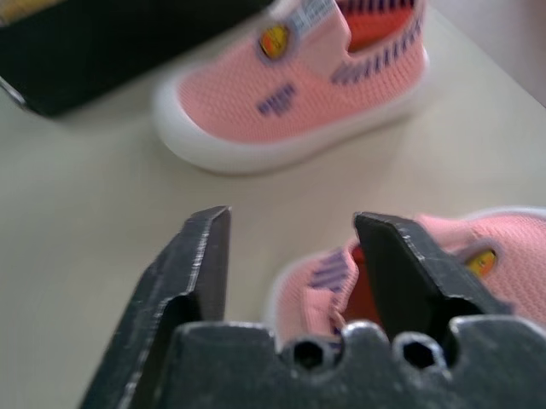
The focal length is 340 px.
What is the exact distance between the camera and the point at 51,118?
0.23 m

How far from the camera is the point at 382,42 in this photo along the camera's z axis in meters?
0.18

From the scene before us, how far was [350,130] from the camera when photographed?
0.21 m

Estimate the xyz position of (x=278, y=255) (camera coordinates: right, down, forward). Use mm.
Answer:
(6, 28, 184)

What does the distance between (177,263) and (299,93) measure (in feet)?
0.49

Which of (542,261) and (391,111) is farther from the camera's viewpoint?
(391,111)

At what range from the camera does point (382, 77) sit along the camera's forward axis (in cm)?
19.7

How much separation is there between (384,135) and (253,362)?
0.20m

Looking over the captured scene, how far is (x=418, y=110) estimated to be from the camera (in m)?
0.22

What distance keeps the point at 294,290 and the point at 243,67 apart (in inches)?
4.85

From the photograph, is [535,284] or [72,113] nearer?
[535,284]

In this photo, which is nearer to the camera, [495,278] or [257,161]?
[495,278]

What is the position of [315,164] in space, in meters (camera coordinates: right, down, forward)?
(0.029, -0.025, 0.212)

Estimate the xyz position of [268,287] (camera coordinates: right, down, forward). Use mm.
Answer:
(0, 44, 177)

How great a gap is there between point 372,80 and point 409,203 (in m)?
0.08

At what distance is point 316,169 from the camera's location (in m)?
0.21

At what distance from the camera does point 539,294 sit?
13.7 cm

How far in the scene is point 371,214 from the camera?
9.8cm

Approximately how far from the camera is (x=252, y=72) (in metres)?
0.19

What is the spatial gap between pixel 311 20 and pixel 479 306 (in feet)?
0.51

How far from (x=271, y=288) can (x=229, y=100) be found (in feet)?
0.35
